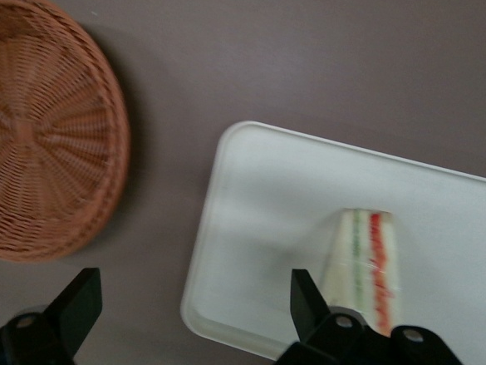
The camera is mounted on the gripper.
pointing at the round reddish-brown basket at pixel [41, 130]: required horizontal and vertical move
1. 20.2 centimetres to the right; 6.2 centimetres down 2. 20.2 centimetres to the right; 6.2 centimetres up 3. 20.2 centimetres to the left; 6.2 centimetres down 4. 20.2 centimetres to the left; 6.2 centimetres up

4

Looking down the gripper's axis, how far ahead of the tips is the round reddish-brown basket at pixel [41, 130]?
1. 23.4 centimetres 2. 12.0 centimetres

1

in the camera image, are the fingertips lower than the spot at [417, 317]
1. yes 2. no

2

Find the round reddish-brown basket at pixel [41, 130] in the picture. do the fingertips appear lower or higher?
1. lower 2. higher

1

